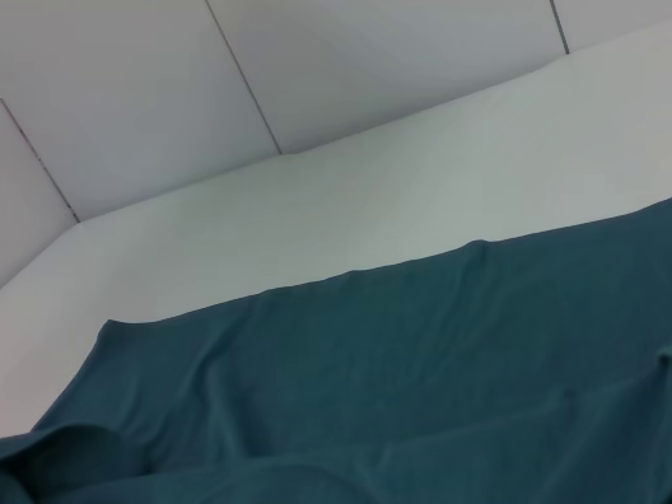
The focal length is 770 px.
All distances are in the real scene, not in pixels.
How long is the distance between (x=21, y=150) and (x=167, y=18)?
333 millimetres

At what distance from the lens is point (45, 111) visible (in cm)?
113.2

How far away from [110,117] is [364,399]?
765mm

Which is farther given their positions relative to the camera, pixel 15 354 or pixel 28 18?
pixel 28 18

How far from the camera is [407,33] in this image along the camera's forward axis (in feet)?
3.062

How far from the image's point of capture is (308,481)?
1.354ft

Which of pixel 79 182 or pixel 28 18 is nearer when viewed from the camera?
pixel 28 18

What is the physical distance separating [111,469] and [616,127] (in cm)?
49.5

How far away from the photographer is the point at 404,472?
0.387 m

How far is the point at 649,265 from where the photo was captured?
483 mm

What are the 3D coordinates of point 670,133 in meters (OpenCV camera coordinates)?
(0.267, -0.096, 0.626)

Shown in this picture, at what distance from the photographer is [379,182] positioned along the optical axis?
814 millimetres

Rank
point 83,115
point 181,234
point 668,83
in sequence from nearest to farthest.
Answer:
1. point 668,83
2. point 181,234
3. point 83,115

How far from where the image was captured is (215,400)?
21.24 inches

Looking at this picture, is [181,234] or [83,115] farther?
[83,115]

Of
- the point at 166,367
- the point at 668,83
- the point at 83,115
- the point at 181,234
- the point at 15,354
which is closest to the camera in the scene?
the point at 166,367

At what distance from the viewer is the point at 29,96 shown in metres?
1.124

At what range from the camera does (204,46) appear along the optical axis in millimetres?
1012

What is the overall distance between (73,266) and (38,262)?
12.7 cm

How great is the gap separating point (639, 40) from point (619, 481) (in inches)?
26.32

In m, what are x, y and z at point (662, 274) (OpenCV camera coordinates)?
(0.196, 0.013, 0.470)

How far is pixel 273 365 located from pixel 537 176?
0.924 ft

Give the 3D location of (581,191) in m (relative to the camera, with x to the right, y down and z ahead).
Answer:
(0.191, -0.047, 0.606)
